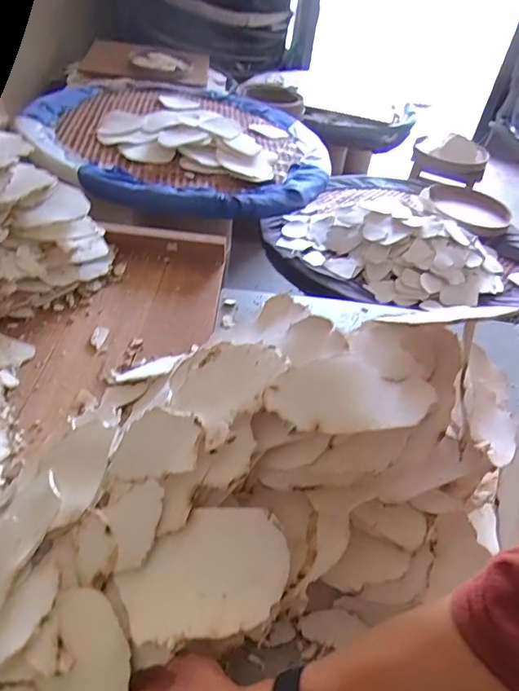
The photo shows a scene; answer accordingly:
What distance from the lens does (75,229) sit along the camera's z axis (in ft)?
2.708

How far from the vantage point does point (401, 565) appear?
18.88 inches

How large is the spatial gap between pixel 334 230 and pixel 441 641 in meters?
1.283

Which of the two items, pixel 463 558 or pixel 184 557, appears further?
pixel 463 558

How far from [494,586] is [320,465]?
0.203 m

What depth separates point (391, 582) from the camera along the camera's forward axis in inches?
18.86

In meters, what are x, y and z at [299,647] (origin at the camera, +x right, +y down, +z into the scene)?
(0.041, 0.314, 0.504)

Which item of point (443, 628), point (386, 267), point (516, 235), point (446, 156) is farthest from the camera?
point (446, 156)

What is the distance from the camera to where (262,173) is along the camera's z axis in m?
1.264

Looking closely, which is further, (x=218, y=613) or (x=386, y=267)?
(x=386, y=267)

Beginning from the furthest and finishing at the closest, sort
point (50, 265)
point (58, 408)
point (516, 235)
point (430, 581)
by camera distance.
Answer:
point (516, 235)
point (50, 265)
point (58, 408)
point (430, 581)

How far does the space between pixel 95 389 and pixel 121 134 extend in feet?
2.873

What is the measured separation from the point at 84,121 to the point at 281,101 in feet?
2.257

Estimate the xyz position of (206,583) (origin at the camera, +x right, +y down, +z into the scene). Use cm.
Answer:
(-4.7, 21.4, 43.5)

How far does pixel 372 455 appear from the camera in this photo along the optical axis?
44.8cm

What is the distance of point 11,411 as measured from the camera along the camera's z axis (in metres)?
0.674

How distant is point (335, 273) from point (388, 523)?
94.3cm

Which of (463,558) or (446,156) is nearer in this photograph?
(463,558)

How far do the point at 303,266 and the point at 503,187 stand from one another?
1.374m

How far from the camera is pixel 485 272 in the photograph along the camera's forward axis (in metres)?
1.344

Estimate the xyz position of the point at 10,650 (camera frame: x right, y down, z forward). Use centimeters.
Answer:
(-22.0, 27.0, 42.9)

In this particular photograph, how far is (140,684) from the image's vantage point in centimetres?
43.7

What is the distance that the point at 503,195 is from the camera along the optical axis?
86.00 inches
